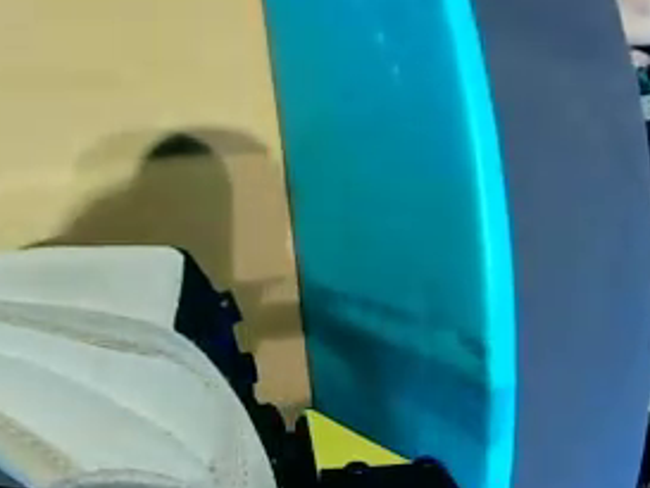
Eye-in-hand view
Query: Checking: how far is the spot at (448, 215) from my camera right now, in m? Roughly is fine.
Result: That's 0.12 meters.
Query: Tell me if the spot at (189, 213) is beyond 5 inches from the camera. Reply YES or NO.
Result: YES
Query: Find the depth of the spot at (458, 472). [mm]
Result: About 132 millimeters from the camera.
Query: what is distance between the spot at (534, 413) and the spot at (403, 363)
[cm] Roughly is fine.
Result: Approximately 21 centimeters.
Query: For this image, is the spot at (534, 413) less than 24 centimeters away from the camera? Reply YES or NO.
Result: NO
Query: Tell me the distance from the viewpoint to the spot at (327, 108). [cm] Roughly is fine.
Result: It's about 18 centimeters away.
